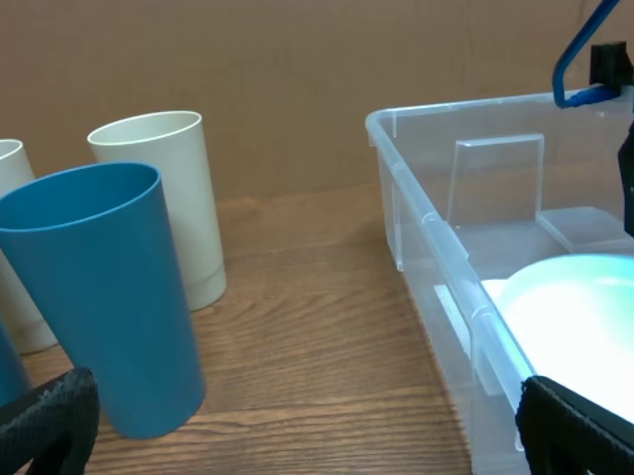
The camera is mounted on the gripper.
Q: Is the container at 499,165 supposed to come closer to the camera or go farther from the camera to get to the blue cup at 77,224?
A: Closer
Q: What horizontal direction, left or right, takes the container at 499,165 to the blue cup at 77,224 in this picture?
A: Left
